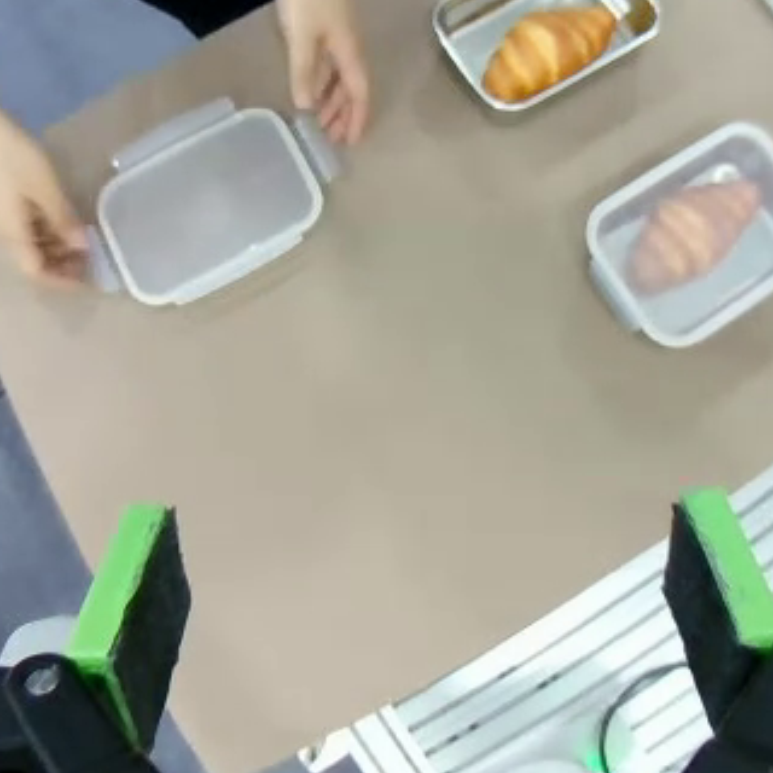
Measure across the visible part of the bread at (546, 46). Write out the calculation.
Physical size ≈ 6.5 cm
Edge pixels: (529, 14), (563, 78)
Apparent size = √((563 - 529)² + (78 - 14)²) = 72 px
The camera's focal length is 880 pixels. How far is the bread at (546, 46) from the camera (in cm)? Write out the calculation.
Depth = focal length · physical size / apparent size = 880 · 6.5 / 72 = 79.4 cm
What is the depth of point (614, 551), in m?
0.68
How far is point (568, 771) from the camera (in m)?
0.74
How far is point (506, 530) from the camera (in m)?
0.68
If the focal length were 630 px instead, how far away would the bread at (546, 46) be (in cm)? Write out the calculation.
Depth = focal length · physical size / apparent size = 630 · 6.5 / 72 = 56.9 cm
